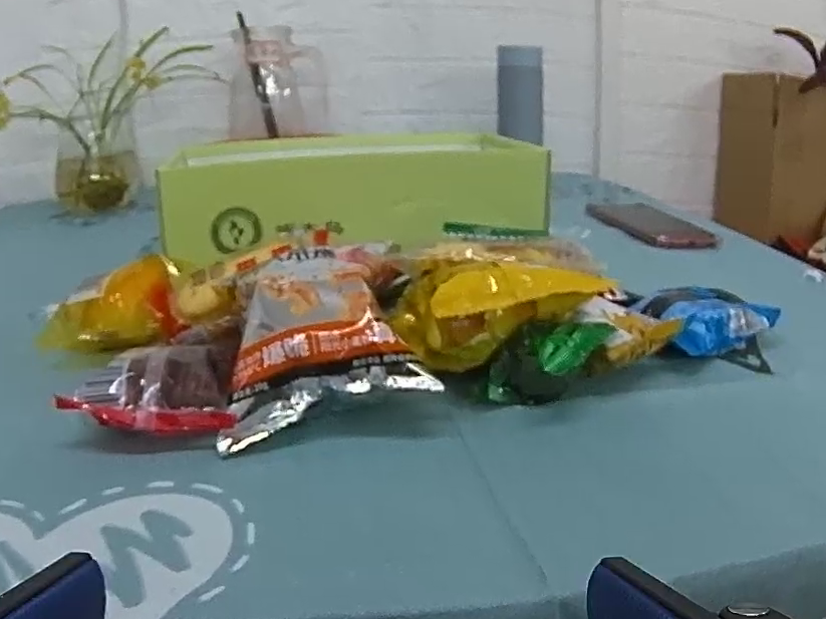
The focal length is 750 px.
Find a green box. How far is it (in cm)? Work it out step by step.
Location: (228, 198)
Endpoints: (159, 208), (548, 172)
Apparent size = √((548 - 159)² + (208 - 172)²) = 391 px
Physical size ≈ 27.8 cm
Depth = focal length · physical size / apparent size = 750 · 27.8 / 391 = 53.3 cm
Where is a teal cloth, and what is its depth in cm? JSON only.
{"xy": [367, 587], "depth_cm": 23.3}
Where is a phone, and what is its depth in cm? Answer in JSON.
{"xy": [651, 225], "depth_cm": 67.4}
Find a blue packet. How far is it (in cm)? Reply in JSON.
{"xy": [719, 324], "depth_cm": 38.5}
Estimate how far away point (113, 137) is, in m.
0.85
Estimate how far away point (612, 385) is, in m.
0.36
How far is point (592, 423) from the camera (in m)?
0.33
